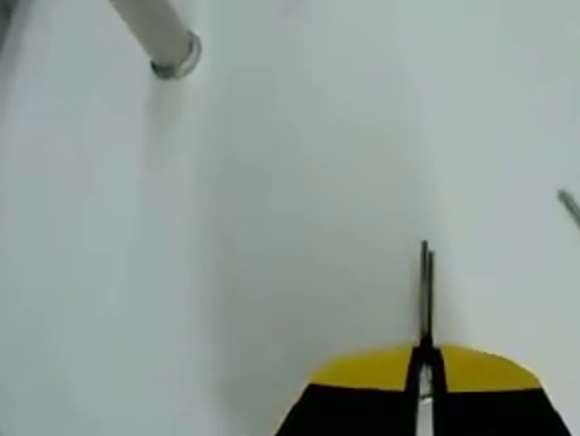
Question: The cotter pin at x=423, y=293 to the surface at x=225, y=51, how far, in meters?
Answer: 0.131

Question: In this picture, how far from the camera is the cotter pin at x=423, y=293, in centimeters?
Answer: 14.3

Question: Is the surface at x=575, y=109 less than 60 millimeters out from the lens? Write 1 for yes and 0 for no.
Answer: 0

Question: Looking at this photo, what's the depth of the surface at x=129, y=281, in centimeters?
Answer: 16.6

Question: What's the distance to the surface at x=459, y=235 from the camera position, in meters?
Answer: 0.144

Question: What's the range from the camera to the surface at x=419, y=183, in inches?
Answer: 5.9

